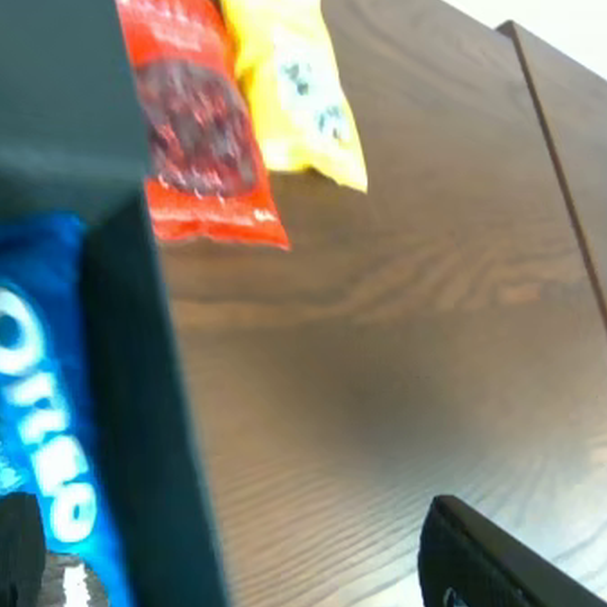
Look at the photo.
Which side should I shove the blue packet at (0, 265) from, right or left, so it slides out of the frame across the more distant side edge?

left

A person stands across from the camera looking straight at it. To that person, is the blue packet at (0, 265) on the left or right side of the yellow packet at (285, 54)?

right

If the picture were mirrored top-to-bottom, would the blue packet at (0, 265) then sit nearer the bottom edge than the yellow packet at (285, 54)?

no

